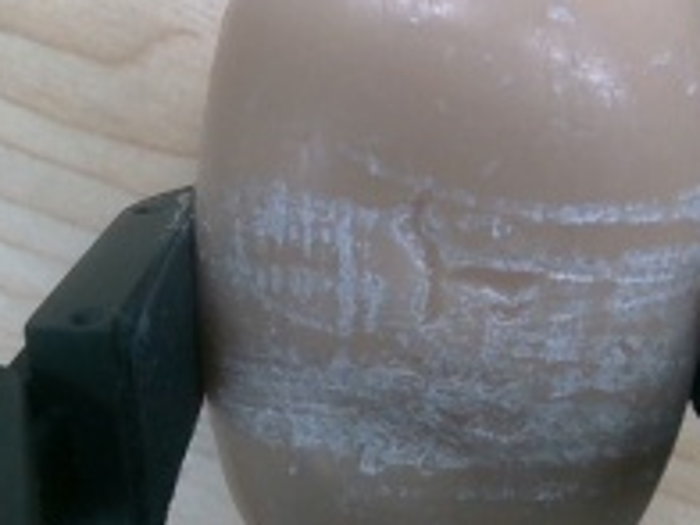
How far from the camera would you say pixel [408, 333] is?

Approximately 74 mm.

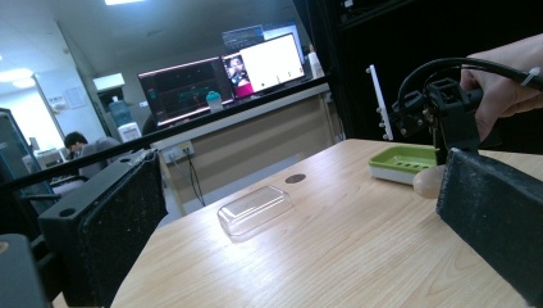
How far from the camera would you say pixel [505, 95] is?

Approximately 262 mm.

